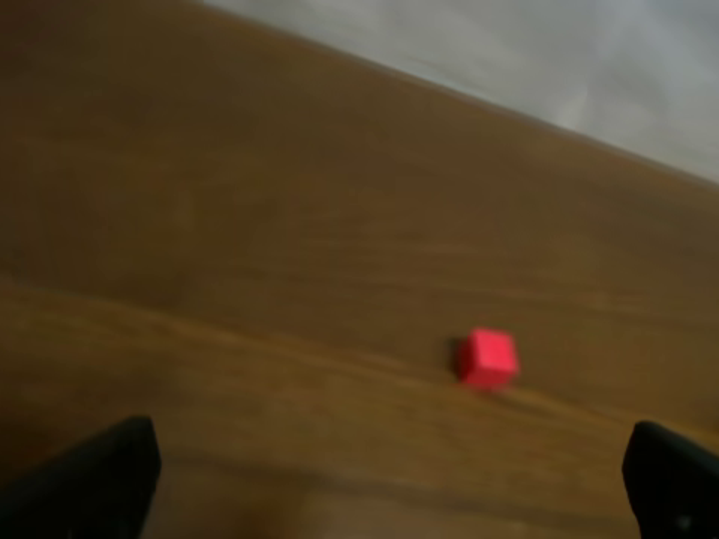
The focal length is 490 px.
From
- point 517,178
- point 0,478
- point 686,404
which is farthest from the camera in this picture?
point 517,178

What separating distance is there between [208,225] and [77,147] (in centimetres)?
10.9

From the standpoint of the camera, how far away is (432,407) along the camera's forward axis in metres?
0.29

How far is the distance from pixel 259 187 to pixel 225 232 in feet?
0.18

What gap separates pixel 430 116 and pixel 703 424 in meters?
0.37

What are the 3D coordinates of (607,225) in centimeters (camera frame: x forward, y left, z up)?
(47.1, -24.9, 4.4)

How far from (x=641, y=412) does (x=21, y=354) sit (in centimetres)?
37.7

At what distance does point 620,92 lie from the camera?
0.54 m

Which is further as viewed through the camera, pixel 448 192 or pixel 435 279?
pixel 448 192

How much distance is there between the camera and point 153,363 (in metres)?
0.26

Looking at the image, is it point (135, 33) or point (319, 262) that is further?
point (135, 33)

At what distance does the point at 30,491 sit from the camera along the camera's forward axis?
0.07 m

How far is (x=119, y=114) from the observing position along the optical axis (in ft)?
1.23

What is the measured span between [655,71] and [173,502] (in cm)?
60.5

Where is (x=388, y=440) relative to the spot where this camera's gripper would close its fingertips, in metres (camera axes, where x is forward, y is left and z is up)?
(0.170, -0.011, -0.058)

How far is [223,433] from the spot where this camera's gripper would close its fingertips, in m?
0.17

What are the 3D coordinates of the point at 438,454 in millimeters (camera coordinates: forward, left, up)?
(269, -44, -104)

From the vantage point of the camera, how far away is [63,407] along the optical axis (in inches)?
9.27

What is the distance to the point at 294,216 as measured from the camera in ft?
1.17

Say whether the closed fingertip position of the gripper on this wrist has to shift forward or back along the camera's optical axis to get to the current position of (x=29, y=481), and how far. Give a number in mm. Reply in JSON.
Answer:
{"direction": "back", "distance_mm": 22}

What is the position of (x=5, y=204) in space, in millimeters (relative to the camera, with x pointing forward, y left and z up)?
(298, 210, 39)

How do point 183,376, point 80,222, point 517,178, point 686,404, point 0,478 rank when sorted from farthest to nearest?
point 517,178 → point 686,404 → point 80,222 → point 183,376 → point 0,478

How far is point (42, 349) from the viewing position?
0.25 metres

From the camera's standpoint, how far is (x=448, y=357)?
0.31 meters

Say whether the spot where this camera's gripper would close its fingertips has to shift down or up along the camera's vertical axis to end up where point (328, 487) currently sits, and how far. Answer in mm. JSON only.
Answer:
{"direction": "down", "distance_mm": 73}

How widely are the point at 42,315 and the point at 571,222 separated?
0.42 meters
